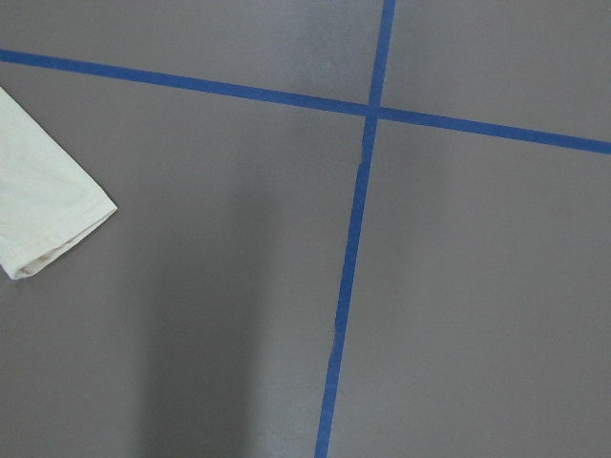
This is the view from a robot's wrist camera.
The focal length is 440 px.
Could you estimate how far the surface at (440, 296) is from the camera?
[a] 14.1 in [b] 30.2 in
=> [a] 14.1 in
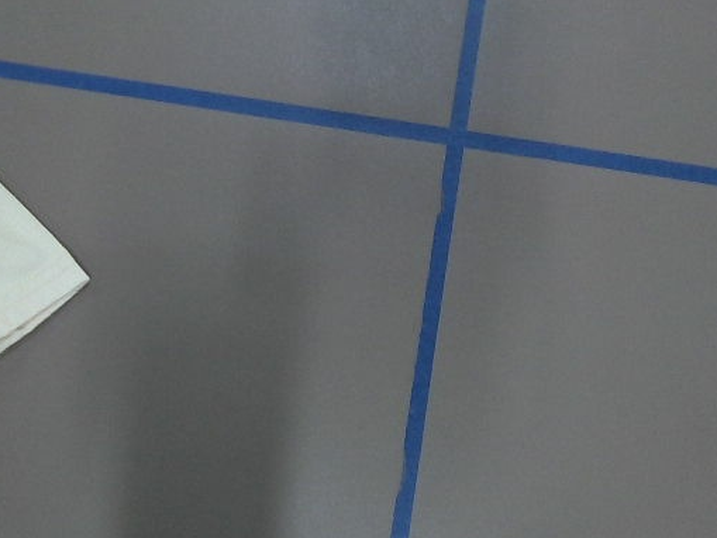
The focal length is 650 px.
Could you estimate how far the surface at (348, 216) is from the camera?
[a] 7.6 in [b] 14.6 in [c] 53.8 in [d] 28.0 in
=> [b] 14.6 in
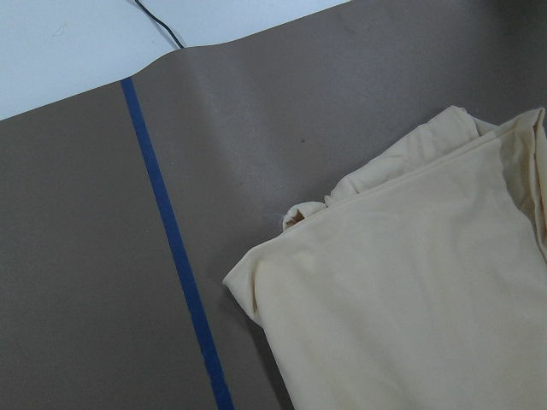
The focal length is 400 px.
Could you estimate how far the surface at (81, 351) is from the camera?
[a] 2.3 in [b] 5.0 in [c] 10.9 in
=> [c] 10.9 in
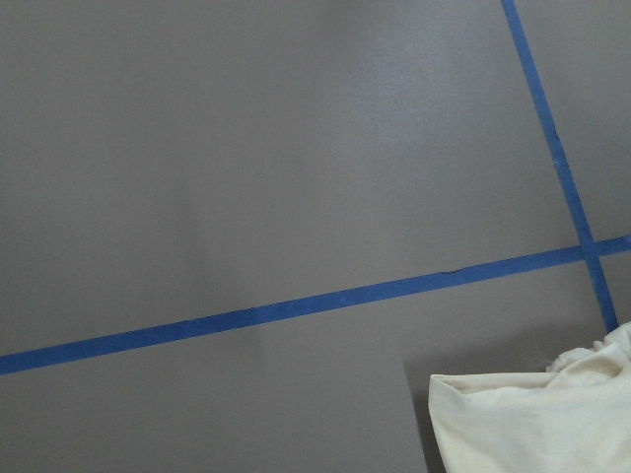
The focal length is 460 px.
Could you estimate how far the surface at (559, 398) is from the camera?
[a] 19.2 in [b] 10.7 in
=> [b] 10.7 in
